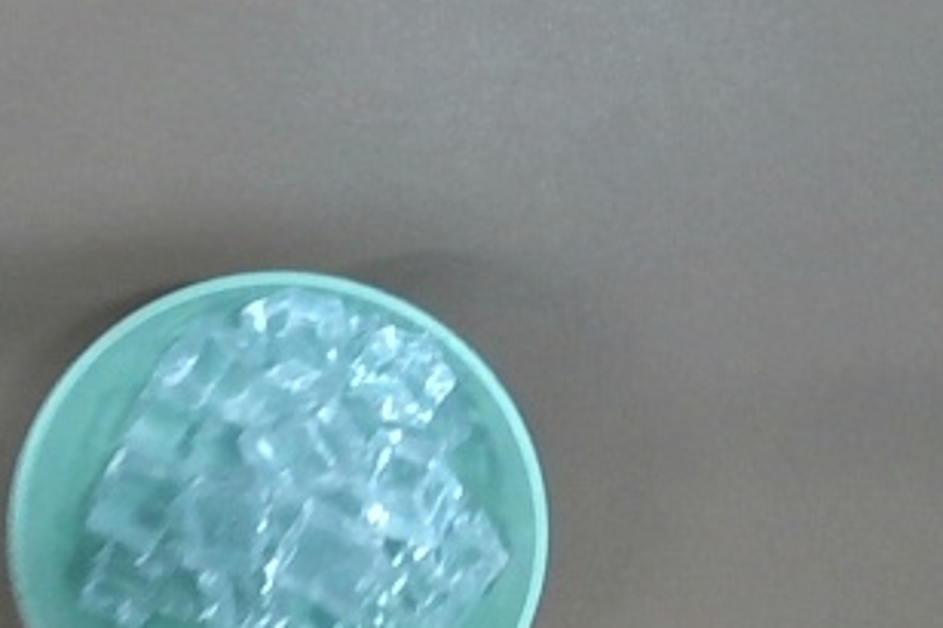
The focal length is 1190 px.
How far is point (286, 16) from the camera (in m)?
0.34
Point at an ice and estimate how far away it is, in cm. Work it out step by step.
Position in the image: (280, 506)
Edges: (138, 398), (472, 609)
Span in the image = sqrt((472 - 138)**2 + (609 - 398)**2) = 395 px
Actual span ~ 10.4 cm
Distance = focal length * actual span / span in the image = 1190 * 10.4 / 395 = 31.3 cm
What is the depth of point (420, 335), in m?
0.30
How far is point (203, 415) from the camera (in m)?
0.31
